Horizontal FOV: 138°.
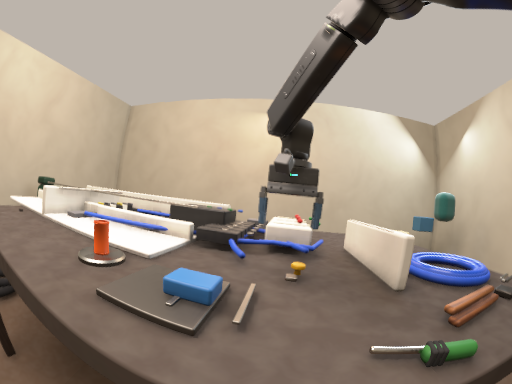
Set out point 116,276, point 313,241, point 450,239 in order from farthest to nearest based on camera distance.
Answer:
point 450,239
point 313,241
point 116,276

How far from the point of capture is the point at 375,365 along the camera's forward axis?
14.3 centimetres

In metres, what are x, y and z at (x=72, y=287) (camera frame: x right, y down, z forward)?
(-0.271, 0.141, 0.206)

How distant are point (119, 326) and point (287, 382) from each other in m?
0.187

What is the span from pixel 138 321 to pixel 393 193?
7.141ft

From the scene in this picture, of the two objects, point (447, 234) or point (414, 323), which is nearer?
point (414, 323)

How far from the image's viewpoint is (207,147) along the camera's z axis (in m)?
2.076

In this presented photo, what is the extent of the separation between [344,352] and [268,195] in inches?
70.55

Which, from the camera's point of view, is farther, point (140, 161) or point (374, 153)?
point (140, 161)

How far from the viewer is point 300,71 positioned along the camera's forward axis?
298 mm

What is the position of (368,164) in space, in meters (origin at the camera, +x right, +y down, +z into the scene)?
(1.081, -0.264, 1.830)

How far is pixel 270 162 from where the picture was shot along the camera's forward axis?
6.474 feet

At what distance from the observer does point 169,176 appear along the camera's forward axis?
212.7 centimetres

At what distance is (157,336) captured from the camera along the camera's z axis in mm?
176

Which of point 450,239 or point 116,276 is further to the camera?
point 450,239

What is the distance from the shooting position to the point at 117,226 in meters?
0.612

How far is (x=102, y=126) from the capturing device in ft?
6.144

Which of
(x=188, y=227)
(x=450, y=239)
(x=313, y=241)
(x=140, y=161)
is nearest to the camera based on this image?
(x=188, y=227)

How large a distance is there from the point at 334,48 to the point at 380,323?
397 mm

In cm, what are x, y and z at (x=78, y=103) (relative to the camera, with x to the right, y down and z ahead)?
(-177.8, -88.6, 146.4)

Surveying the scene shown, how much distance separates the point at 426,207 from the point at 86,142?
362.0cm

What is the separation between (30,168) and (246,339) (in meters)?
2.115

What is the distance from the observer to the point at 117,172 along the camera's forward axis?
2.242 meters
